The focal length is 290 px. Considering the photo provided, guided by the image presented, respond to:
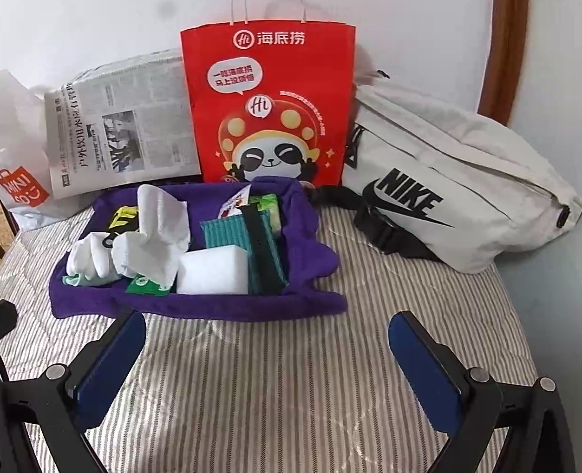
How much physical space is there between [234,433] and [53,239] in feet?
1.501

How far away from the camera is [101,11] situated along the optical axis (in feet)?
0.917

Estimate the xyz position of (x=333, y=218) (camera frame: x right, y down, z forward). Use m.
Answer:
(0.066, -0.028, 0.441)

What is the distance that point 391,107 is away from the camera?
0.345m

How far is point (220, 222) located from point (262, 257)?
3.05 inches

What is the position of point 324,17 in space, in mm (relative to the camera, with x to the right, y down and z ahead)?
(61, -345, 354)

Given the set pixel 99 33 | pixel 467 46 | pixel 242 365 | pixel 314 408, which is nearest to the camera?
pixel 314 408

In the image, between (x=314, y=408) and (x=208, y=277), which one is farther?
(x=208, y=277)

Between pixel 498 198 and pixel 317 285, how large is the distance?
25.7cm

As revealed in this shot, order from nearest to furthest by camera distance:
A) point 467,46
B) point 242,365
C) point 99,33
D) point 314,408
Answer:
point 314,408
point 242,365
point 99,33
point 467,46

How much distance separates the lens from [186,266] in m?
0.310

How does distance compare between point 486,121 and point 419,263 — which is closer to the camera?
point 486,121

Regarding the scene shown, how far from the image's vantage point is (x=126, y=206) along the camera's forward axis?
423mm

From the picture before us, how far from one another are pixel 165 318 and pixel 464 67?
2.202 feet

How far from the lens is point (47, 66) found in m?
0.311

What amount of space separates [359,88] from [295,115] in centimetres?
10.0

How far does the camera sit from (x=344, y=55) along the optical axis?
316 mm

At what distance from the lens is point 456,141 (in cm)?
32.2

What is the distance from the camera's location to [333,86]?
0.348 m

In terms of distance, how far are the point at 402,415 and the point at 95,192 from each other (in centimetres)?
59.9

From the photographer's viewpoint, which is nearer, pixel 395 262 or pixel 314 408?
pixel 314 408

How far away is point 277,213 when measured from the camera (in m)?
0.403

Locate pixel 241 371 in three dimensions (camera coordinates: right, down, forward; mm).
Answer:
(-50, 143, 275)
